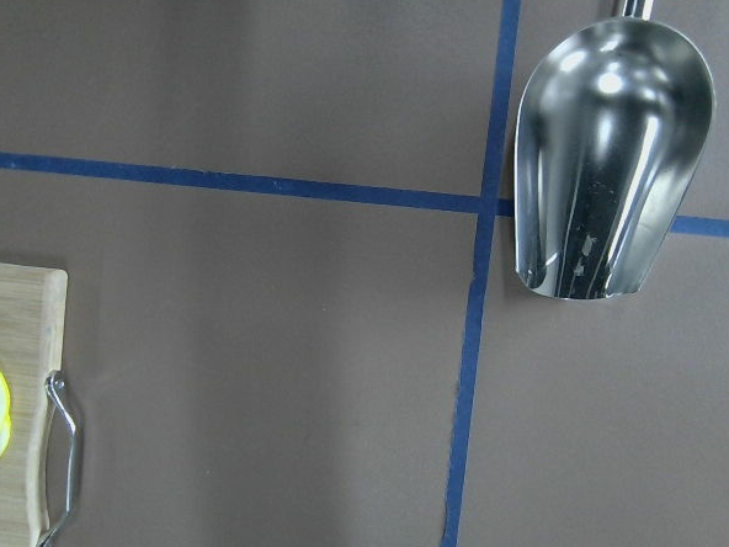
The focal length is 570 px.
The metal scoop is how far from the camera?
30.8 centimetres
